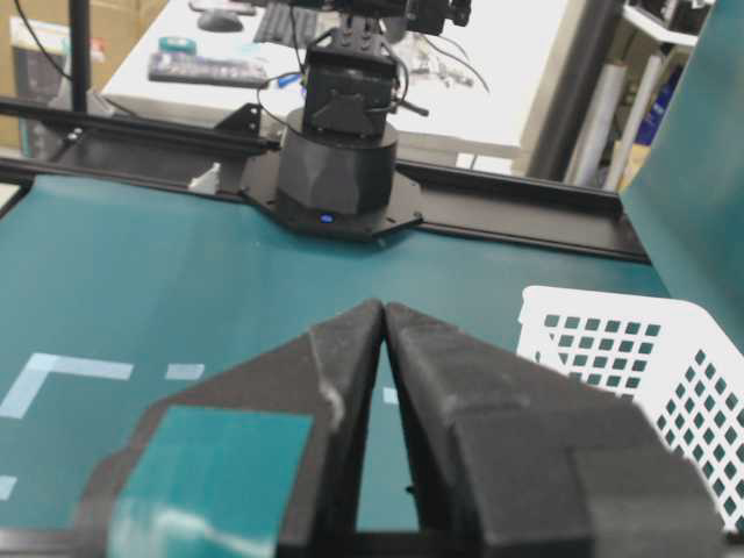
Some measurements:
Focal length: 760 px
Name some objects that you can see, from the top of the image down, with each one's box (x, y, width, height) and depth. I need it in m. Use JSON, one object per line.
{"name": "black computer mouse", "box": [198, 9, 45, 24], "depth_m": 1.612}
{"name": "teal tape roll", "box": [159, 37, 37, 18], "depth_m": 1.440}
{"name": "white plastic basket", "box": [517, 286, 227, 245], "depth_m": 0.550}

